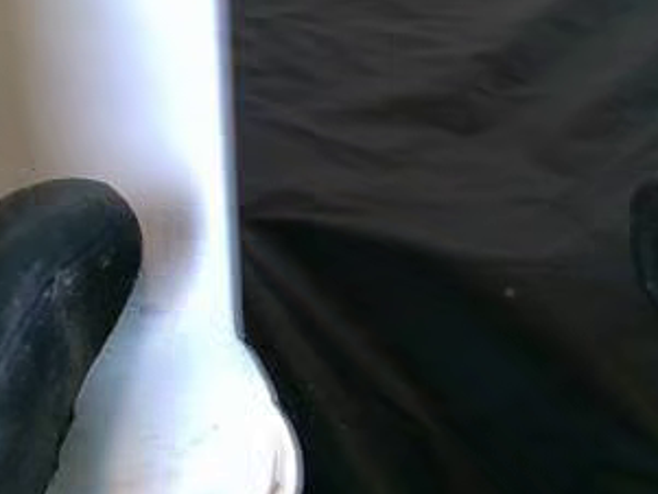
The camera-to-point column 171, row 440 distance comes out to 4.9 inches.
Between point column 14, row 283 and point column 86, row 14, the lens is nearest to point column 14, row 283.
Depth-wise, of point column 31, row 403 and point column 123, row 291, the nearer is point column 31, row 403.
